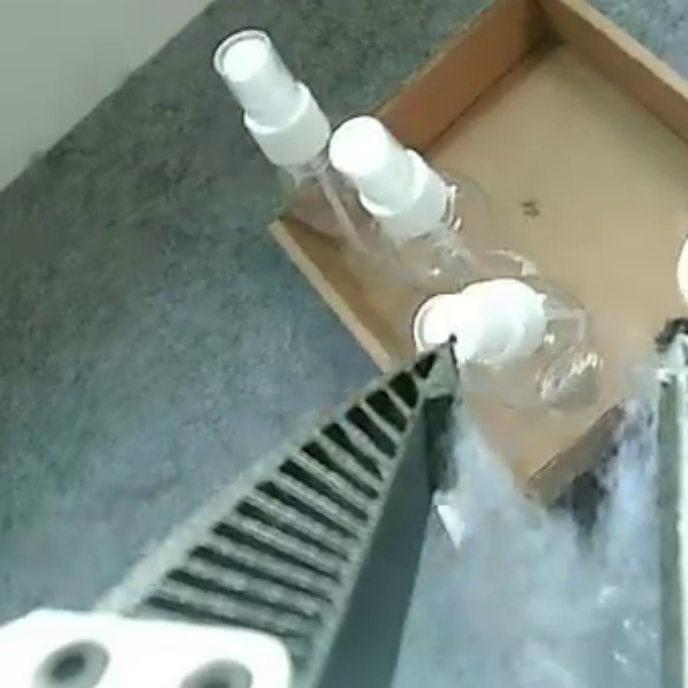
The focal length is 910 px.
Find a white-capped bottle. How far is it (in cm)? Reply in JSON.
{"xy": [285, 118], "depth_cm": 28.0}
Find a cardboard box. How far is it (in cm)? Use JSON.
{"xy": [599, 157], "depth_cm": 38.0}
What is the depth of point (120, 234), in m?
0.444
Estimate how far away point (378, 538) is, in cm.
9.9
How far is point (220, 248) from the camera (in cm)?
42.4
